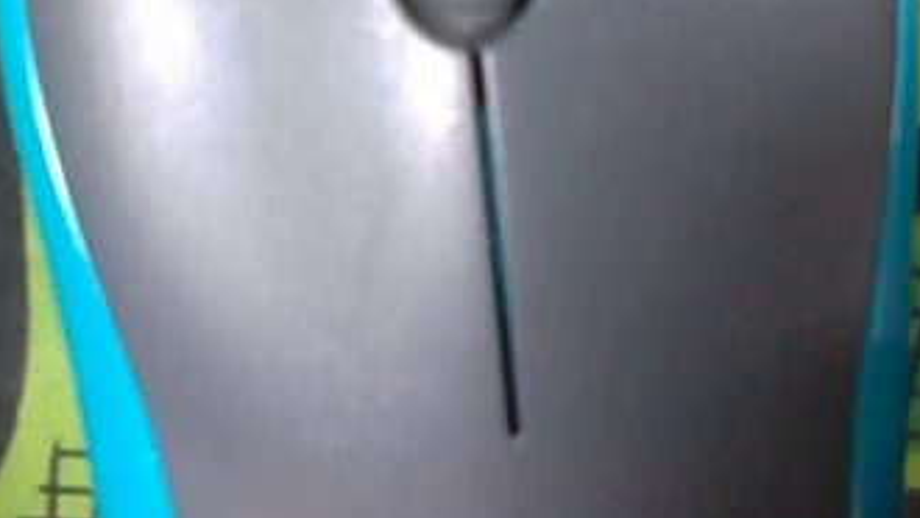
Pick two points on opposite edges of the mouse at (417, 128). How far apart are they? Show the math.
Actual size ≈ 5.5 cm
Endpoints: (15, 128), (915, 128)
Apparent size = 915 - 15 = 900 px
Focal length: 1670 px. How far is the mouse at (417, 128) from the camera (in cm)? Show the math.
Depth = focal length * actual size / apparent size = 1670 * 5.5 / 900 = 10.2 cm
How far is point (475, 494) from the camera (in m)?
0.100
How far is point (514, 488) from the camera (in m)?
0.101
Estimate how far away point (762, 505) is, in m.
0.103
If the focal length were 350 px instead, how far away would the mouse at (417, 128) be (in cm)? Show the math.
Depth = focal length * actual size / apparent size = 350 * 5.5 / 900 = 2.1 cm
